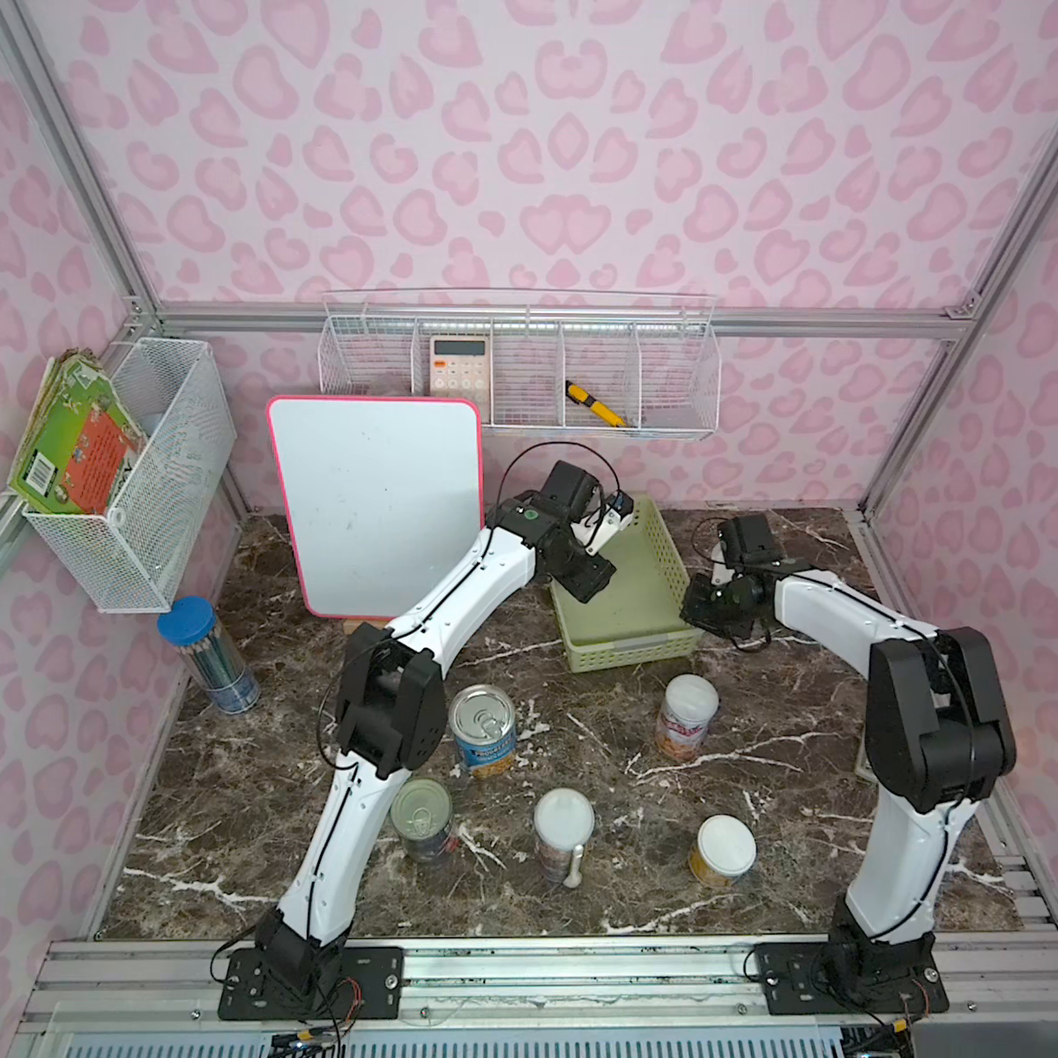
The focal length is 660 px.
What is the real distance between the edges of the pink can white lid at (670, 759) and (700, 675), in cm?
13.2
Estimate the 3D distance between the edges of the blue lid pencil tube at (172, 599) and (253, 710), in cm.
21.8
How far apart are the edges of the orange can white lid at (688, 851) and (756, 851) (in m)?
0.08
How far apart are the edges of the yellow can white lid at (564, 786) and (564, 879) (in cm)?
12.5
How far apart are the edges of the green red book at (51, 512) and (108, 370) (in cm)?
17.7
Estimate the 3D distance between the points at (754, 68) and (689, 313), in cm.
29.1
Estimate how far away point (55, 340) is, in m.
0.80
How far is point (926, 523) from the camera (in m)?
1.13
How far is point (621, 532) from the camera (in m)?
0.90
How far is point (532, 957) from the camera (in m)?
0.78
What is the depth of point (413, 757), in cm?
60.9
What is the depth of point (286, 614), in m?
1.09
